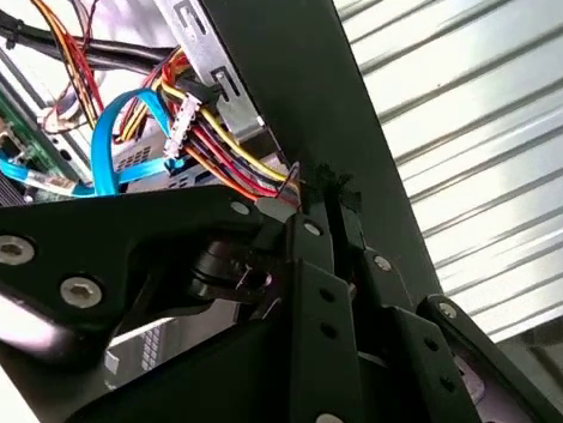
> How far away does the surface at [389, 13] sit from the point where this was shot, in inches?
12.6 inches.
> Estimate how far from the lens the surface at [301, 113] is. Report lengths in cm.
16.2 centimetres.
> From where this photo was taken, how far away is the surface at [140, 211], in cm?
9.4 centimetres.
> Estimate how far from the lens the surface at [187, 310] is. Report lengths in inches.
4.1 inches.
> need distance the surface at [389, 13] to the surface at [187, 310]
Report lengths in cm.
28.1 centimetres.
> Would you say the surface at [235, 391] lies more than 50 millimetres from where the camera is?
Yes.
